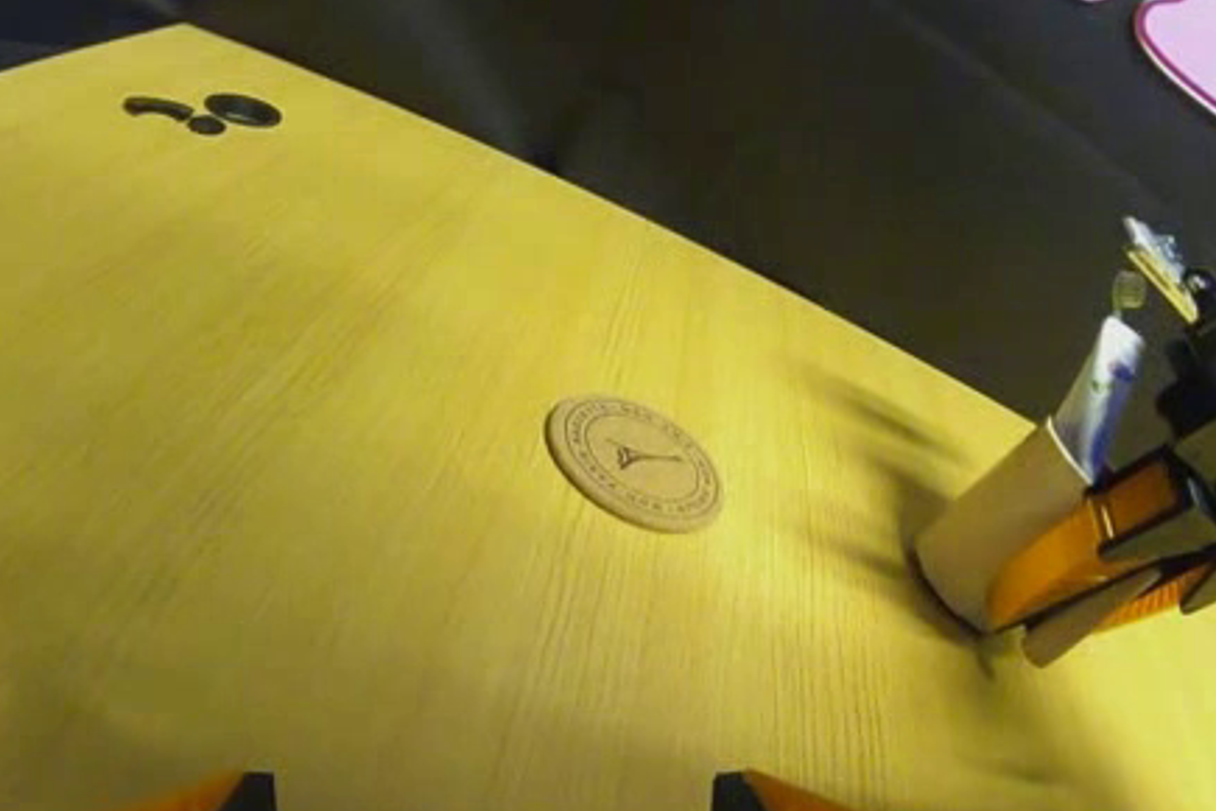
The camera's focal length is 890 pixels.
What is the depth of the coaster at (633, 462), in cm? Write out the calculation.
Physical size ≈ 9.2 cm
Edges: (552, 411), (716, 513)
Apparent size = √((716 − 552)² + (513 − 411)²) = 193 px
Distance from the camera = focal length × physical size / apparent size = 890 × 9.2 / 193 = 42.4 cm
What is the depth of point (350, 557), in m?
0.28
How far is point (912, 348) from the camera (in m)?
0.69
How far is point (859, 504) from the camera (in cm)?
45.2
